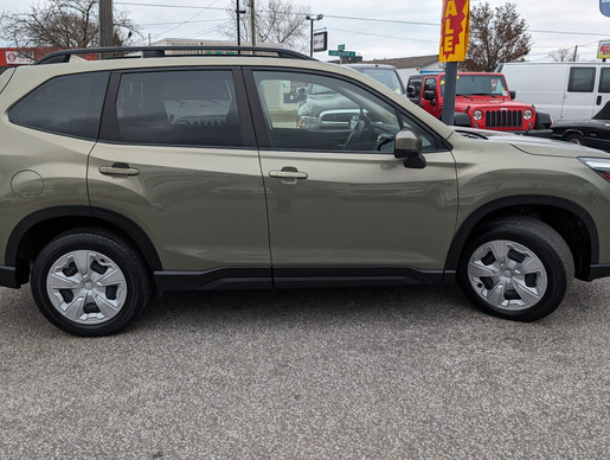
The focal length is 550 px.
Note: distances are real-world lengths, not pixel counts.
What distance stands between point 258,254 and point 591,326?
2.31 metres

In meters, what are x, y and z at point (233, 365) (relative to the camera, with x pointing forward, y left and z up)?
(3.21, 0.42, -0.80)

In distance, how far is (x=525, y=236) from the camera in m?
3.64

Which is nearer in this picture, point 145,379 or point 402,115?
point 145,379

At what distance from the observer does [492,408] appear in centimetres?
279

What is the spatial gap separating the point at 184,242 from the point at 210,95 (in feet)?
3.13

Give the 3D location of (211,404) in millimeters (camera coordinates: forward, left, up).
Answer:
(2802, 484, -903)

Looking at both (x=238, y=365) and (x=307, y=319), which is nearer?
(x=238, y=365)

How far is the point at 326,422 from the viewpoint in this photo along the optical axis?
105 inches

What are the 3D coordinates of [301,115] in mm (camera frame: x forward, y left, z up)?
(3545, 24, 739)

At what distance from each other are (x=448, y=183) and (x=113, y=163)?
211 cm

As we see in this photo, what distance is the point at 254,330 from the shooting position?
370cm

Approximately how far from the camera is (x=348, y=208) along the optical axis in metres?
3.49

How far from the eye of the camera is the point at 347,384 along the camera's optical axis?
9.86 feet

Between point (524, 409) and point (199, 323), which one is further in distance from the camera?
point (199, 323)

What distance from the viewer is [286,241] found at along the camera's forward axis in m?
3.52

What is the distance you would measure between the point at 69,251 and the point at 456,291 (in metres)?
2.88

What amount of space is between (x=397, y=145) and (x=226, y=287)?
1424 millimetres

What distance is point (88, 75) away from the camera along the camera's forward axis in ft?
11.4

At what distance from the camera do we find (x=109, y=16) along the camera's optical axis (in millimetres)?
11813

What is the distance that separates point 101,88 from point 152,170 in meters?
0.65
